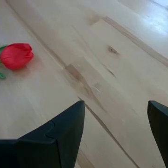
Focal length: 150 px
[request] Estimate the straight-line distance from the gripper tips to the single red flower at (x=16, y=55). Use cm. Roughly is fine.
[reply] Around 18 centimeters.
